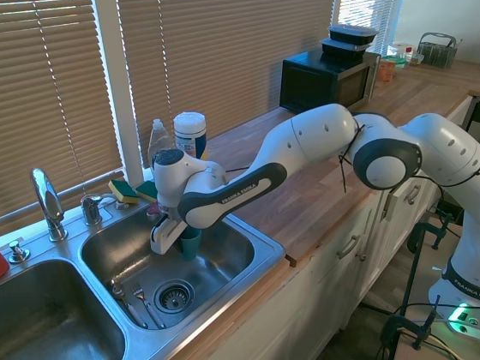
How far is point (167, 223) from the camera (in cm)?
88.8
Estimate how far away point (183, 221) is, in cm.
95.0
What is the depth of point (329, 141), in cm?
69.5
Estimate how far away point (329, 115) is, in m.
0.693
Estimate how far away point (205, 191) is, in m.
0.765
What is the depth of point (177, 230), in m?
0.936
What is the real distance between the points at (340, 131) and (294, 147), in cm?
9.6
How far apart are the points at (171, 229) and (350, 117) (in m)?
0.519
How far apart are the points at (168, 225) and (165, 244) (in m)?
0.056
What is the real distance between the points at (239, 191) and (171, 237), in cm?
28.7
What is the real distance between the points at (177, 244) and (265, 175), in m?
0.412
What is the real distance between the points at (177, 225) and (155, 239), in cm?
7.9
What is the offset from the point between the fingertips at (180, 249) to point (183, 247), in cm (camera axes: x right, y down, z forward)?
1.1, -1.0, -1.0
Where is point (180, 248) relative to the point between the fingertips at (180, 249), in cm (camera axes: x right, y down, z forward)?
0.3, -1.3, -3.0
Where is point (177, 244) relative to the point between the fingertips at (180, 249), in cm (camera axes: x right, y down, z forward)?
-0.3, -2.5, -3.8
